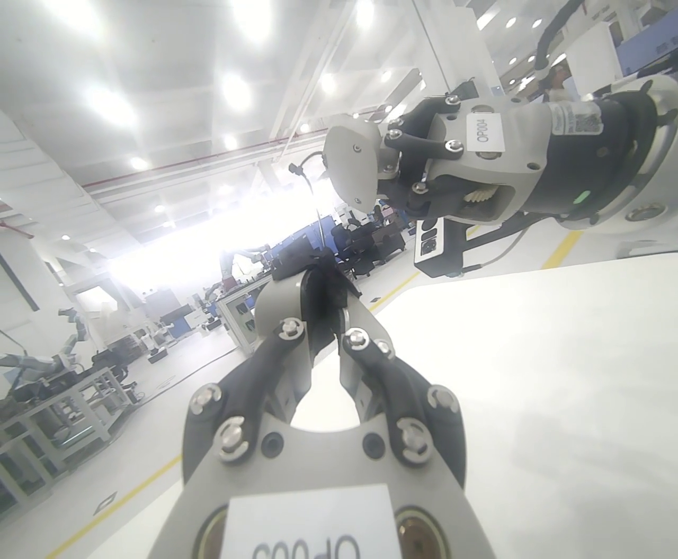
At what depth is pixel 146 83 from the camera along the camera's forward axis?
4.827 meters

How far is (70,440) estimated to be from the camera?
2.791m

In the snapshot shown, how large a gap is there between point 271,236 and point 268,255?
365.2 cm

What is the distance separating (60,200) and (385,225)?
7.372m

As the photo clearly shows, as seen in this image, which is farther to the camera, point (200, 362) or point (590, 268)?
point (200, 362)

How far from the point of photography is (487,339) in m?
0.420

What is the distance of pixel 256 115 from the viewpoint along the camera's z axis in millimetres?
6449

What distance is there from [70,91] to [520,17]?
31.603 feet

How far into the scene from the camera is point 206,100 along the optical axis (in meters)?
5.628

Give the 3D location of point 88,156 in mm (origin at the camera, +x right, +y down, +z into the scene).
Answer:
(-5543, -2833, 5513)

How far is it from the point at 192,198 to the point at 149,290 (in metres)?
3.062

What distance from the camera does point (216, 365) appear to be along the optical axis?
3833mm

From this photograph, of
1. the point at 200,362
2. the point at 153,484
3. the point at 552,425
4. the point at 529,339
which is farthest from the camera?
the point at 200,362

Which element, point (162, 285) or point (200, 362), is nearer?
point (200, 362)

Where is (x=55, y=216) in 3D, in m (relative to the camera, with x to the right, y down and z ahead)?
(-6.237, -1.407, 5.449)

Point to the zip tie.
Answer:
(317, 222)

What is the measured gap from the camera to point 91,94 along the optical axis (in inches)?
182.86

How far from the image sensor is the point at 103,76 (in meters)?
4.485
